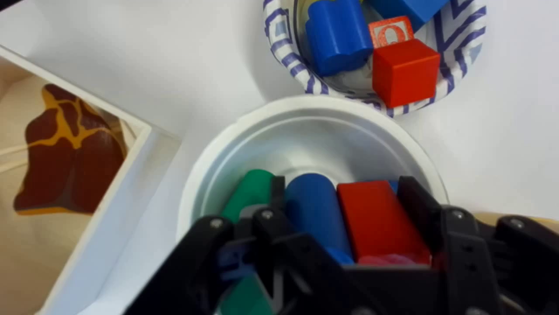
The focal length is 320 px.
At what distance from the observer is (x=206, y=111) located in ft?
0.785

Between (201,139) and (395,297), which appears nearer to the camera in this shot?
(395,297)

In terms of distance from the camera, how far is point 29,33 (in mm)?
238

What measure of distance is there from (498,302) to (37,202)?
0.749 ft

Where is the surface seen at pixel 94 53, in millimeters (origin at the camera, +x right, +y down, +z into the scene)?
(-140, -78, 239)

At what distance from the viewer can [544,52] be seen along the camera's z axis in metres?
0.256

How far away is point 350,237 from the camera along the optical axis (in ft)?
0.470

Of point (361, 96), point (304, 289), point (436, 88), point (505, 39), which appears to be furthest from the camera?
point (505, 39)

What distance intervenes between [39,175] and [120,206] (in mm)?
54

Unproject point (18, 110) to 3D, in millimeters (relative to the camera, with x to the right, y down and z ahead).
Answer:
(-189, -34, 230)

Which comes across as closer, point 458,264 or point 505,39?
point 458,264

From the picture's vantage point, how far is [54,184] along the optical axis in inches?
7.71

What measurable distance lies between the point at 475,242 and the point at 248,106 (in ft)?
0.583

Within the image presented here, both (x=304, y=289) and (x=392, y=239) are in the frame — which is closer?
(x=304, y=289)

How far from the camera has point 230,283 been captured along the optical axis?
119 mm

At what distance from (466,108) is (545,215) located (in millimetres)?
102

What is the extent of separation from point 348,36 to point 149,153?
0.476 feet

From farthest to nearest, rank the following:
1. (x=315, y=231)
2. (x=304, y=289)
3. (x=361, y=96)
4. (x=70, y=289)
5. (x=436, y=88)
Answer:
(x=361, y=96), (x=436, y=88), (x=70, y=289), (x=315, y=231), (x=304, y=289)

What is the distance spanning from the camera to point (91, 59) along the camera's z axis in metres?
0.239

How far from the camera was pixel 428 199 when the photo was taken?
0.449 feet

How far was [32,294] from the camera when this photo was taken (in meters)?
0.198

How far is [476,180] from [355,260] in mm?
166

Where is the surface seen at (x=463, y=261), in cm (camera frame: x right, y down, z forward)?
(5.1, 2.9, 9.0)
